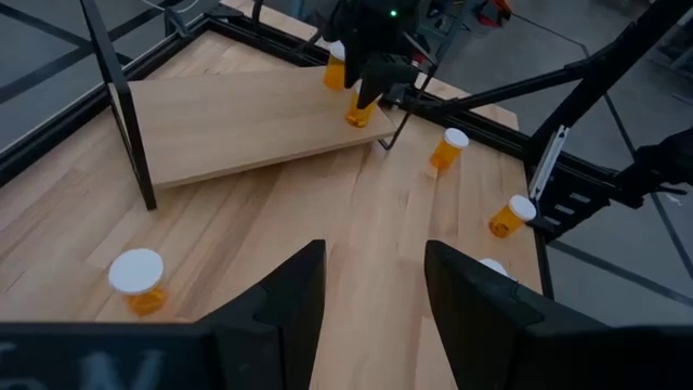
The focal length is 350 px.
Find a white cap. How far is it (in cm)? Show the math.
Position in the image: (135, 272)
Edges: (135, 249), (135, 294)
Apparent size = 294 - 249 = 45 px
True size ≈ 4.4 cm
Distance = focal length * true size / apparent size = 350 * 4.4 / 45 = 34.2 cm
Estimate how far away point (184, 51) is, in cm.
64.7
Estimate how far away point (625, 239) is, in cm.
213.3
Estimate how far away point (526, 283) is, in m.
0.55
